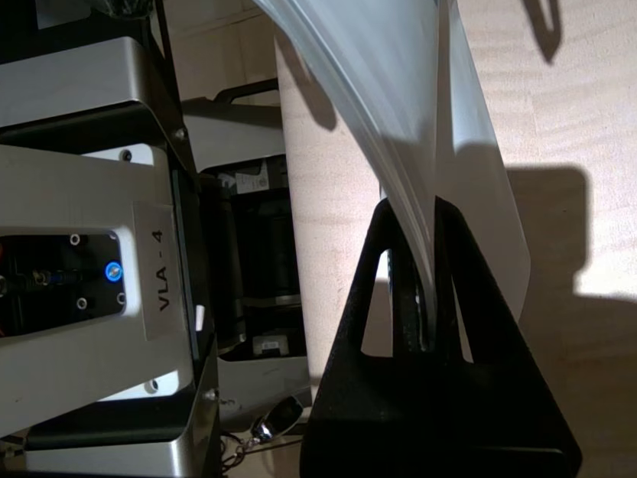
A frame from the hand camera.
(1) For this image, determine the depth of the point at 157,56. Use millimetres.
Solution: 418
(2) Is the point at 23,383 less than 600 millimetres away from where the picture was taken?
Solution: Yes
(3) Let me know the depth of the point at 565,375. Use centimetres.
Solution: 21
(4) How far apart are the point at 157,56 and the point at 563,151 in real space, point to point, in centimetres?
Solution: 34
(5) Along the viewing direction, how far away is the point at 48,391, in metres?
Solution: 0.28
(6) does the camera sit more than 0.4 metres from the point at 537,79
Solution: No
